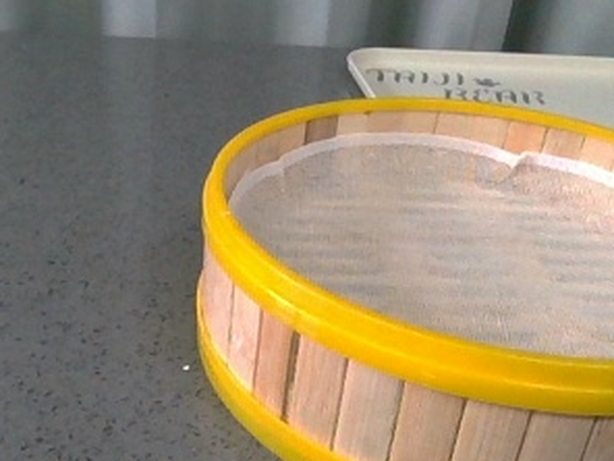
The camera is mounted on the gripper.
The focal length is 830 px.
What's the range from the camera to pixel (x=297, y=100)? [millimeters]
632

What's the range from the camera to pixel (x=123, y=73)? [millimeters]
655

What's the range from the camera to pixel (x=281, y=179)? [millimeters]
383

What's the range from the camera to pixel (x=216, y=171)? [millimeters]
321

What's the range from the camera to pixel (x=361, y=13)? [millimeters]
754

What's the range from the camera to pixel (x=417, y=366)? [millimeters]
233

Is pixel (x=137, y=25) out past 380 mm from the camera? Reply YES or NO.
YES

How long would a straight line from pixel (x=297, y=100) to pixel (x=417, y=366) be? [millimeters]
423

